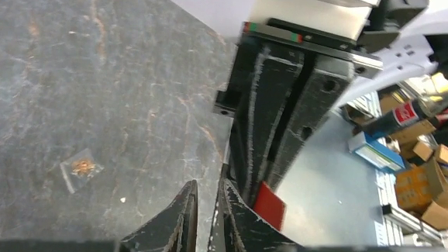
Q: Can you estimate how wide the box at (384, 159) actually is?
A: Around 6.1 cm.
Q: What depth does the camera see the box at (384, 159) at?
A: Around 84.0 cm.
